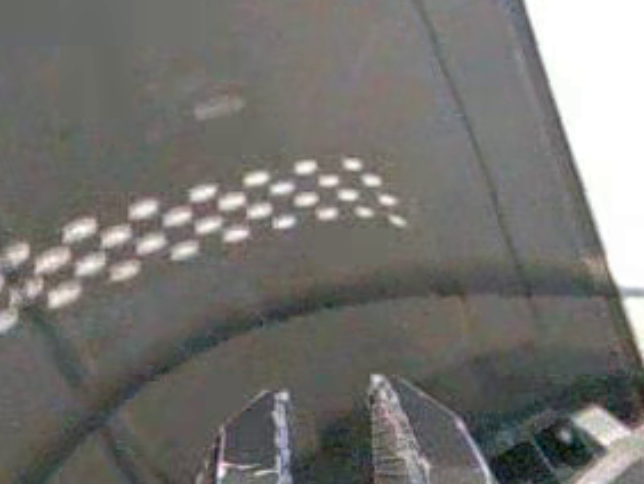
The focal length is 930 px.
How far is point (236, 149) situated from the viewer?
320mm

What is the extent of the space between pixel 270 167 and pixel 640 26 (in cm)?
36.7

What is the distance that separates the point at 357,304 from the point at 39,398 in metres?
0.120

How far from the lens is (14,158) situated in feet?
0.930

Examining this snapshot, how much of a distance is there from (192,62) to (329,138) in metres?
0.057

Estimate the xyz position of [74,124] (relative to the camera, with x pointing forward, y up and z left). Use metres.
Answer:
(0.293, 0.038, 0.080)

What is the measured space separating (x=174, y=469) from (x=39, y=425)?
49mm

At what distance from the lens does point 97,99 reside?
29.7 centimetres

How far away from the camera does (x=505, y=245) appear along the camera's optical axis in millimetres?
372

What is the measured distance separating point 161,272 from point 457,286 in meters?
0.119

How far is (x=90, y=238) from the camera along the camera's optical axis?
0.961 feet

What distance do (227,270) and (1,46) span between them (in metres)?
0.104

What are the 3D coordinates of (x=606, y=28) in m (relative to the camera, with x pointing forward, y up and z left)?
(0.600, 0.130, -0.172)

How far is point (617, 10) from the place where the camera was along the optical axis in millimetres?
602

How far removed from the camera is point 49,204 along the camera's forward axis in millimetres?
287

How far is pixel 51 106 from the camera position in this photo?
0.290m

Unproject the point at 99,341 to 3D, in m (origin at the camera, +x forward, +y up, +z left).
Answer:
(0.296, -0.032, 0.073)

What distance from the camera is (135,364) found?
0.992 ft
